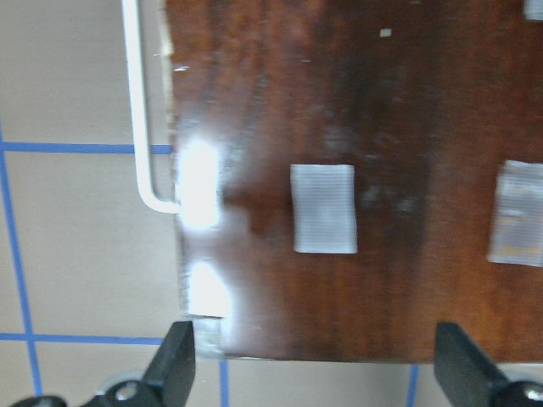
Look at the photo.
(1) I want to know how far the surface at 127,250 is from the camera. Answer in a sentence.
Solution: It's about 45.2 centimeters away.
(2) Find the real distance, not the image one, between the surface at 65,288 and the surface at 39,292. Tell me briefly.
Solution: roughly 3.3 centimeters
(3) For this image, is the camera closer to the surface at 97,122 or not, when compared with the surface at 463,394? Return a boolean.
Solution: False
